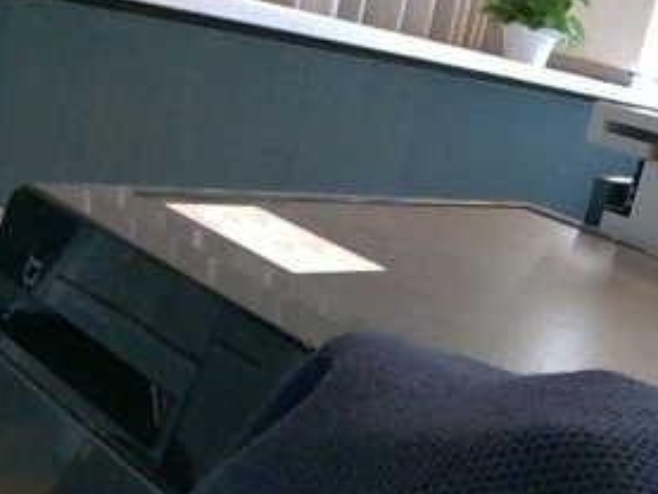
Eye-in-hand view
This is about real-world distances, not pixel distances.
* **the spot at pixel (8,269) distance from the spot at pixel (195,409):** 17.2 cm
* **the spot at pixel (207,238) distance from the spot at pixel (592,271):** 30.5 cm
* **the spot at pixel (348,307) distance from the spot at pixel (314,281):** 4.0 cm
* **deeper object, the spot at pixel (348,307) vs the spot at pixel (8,269):** The spot at pixel (8,269)
* **farthest of the spot at pixel (592,271) and the spot at pixel (314,281):** The spot at pixel (592,271)
* **the spot at pixel (195,409) camera range:** 42.2 cm
* **the spot at pixel (207,238) z-depth:** 52.1 cm
* **the spot at pixel (103,412) depth from viewpoint:** 46.6 cm
